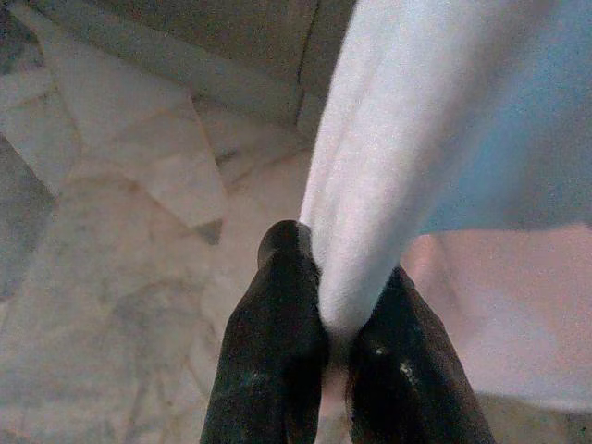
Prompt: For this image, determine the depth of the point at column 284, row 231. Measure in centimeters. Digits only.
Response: 7.6

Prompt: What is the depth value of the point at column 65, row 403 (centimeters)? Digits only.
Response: 58.2

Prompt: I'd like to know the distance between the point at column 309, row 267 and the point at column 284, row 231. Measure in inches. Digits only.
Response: 0.5

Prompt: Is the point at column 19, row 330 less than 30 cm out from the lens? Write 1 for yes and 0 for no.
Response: 0

